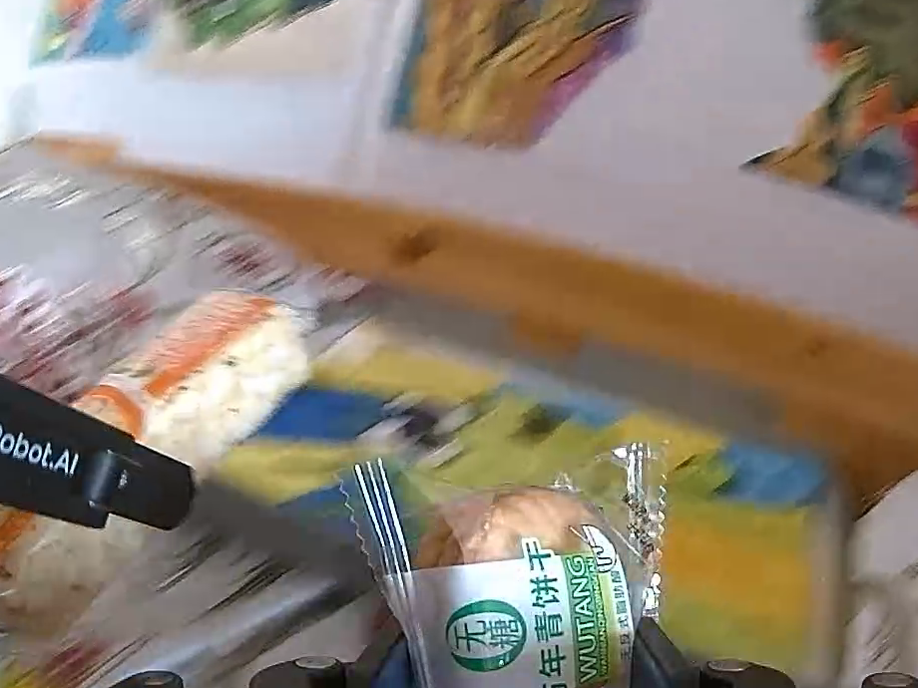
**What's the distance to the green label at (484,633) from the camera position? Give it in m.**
0.123 m

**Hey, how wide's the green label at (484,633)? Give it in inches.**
0.5 in

